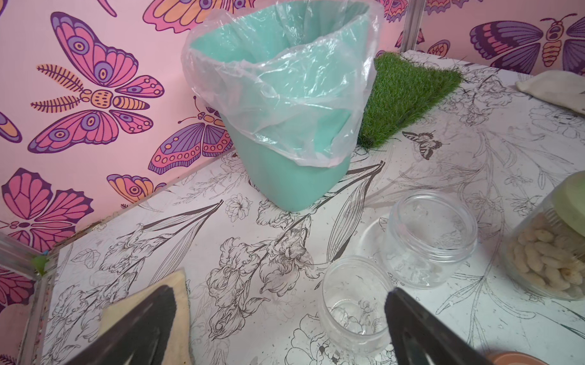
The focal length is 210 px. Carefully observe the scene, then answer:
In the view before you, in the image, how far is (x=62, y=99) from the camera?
0.346 m

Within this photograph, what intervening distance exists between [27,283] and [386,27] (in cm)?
109.1

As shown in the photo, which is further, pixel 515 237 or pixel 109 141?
pixel 109 141

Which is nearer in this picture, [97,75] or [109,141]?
[97,75]

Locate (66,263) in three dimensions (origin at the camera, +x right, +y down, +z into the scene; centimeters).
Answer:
(-44.8, 15.0, 40.5)

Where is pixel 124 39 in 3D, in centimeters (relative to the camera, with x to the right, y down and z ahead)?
(-29.6, -23.6, 35.5)

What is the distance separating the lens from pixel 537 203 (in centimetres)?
35.0

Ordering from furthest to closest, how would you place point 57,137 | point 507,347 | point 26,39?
point 57,137
point 26,39
point 507,347

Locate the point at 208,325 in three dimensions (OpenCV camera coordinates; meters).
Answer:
(-0.121, 0.190, 0.305)

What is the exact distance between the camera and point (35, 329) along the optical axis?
1.160ft

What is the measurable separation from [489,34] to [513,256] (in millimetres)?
626

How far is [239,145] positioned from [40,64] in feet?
1.112

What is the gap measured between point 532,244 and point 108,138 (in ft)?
2.197

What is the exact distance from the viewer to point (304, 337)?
0.924 ft

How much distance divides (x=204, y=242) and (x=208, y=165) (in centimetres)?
22.4

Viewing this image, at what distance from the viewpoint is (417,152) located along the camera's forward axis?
1.477 ft

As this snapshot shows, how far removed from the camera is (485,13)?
591 mm

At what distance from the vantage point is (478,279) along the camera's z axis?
29.8cm

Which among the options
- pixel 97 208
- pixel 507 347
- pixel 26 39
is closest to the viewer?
pixel 507 347

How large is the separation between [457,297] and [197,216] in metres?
0.434

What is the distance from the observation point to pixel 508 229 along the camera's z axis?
33.3cm

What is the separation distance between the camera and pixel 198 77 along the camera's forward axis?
24.7cm
